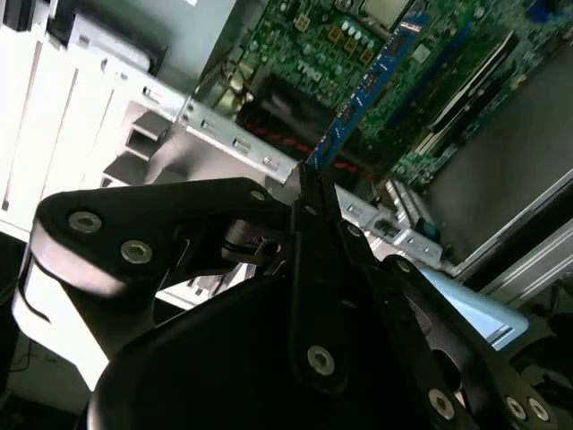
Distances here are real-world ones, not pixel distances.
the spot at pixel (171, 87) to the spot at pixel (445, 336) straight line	7in
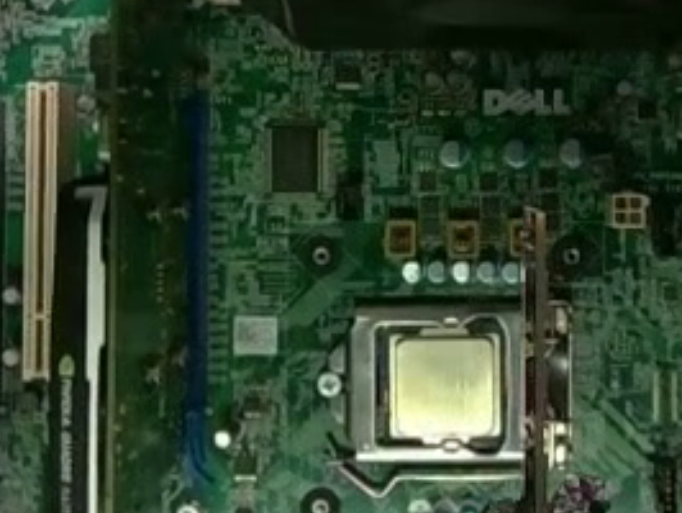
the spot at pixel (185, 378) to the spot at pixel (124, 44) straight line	4in
